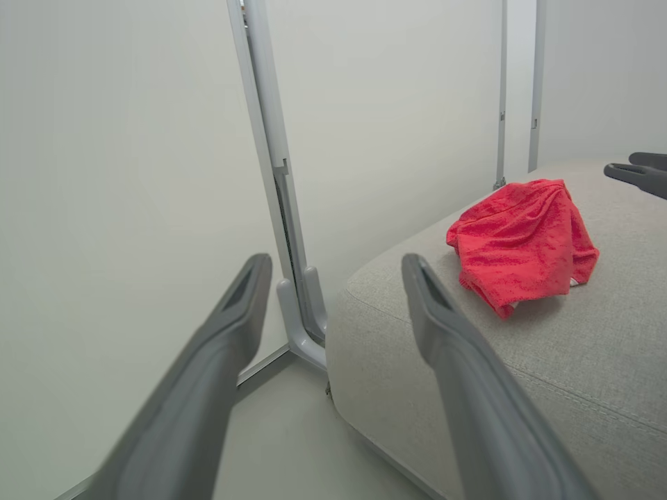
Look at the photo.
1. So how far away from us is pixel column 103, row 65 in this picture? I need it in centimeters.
48.1
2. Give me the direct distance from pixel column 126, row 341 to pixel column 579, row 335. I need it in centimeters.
64.9
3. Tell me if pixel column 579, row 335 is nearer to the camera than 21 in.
Yep.
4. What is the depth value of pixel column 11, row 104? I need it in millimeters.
425
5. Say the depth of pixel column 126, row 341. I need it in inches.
23.0
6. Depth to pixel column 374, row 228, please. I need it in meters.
0.966
